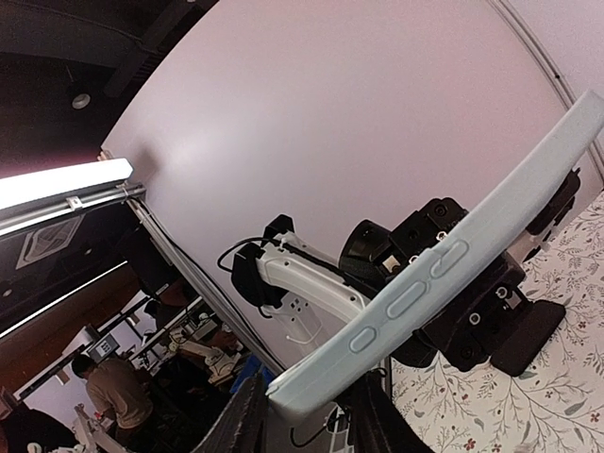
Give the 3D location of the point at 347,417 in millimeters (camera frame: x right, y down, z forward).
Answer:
(95, 410, 597)

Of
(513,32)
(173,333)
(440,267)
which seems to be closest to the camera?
(440,267)

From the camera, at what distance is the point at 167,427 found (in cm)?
278.5

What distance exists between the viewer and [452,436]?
1.250 ft

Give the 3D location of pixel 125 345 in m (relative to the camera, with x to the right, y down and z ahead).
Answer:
(-2.054, 1.394, 3.140)

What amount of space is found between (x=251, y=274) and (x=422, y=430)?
384 mm

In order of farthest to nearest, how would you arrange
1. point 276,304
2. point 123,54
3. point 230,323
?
point 123,54 → point 230,323 → point 276,304

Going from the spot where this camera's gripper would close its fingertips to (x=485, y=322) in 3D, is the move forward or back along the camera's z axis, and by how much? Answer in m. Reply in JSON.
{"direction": "forward", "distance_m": 0.067}

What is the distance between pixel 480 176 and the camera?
0.64 meters

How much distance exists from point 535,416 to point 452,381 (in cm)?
19.2

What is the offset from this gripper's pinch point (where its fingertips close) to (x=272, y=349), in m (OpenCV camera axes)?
(-0.089, 0.299, 0.766)

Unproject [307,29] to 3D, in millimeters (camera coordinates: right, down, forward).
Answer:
(9, -436, 630)

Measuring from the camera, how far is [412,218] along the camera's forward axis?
20.1 cm

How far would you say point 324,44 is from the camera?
0.63 meters

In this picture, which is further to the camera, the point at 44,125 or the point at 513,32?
the point at 44,125

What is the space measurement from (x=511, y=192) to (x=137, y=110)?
901mm

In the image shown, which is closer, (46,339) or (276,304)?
(276,304)

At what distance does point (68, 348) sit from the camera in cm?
274.7

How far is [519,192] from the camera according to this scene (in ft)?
0.23

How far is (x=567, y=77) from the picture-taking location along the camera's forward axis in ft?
1.64

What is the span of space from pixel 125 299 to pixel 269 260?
550.1 cm

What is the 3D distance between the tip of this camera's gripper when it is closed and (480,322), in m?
0.12

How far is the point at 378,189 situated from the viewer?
0.69 m

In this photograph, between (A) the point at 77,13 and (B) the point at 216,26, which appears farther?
(A) the point at 77,13

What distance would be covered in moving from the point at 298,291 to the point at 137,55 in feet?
8.95

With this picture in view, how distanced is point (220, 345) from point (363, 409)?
1.49 metres

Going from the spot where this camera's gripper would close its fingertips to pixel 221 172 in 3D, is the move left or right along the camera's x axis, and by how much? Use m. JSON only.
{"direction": "left", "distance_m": 0.199}
